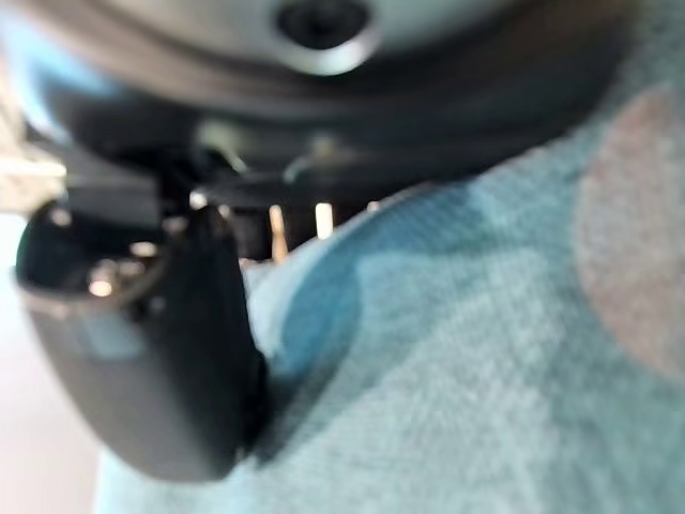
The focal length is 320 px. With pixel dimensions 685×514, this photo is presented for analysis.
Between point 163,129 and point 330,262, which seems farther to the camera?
point 330,262

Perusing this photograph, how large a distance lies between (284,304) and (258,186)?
0.039 metres

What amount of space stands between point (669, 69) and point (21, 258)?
0.363 ft

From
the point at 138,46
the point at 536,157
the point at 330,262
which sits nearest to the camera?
the point at 138,46

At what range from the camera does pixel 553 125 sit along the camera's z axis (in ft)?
0.188

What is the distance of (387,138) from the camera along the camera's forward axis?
0.190 ft

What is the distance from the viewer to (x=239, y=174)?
0.209 feet

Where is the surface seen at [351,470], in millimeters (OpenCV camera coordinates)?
(2, 46, 74)

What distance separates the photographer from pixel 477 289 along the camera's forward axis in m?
0.068

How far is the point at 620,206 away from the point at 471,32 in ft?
0.124

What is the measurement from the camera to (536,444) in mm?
53

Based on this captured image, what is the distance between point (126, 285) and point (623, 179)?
0.280ft

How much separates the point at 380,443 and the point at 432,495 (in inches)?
0.54

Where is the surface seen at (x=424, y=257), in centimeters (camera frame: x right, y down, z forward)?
(2.0, -0.3, 7.6)

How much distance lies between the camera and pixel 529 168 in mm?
64

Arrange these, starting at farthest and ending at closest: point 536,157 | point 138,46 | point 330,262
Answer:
1. point 330,262
2. point 536,157
3. point 138,46

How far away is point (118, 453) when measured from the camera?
0.249 ft

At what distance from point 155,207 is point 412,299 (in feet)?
0.186

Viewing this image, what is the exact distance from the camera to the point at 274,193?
74 millimetres

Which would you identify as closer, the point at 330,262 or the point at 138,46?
the point at 138,46

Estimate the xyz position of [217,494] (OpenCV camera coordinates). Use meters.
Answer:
(-0.035, 0.063, 0.091)

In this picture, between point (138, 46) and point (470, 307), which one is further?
point (470, 307)

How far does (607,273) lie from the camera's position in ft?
0.176
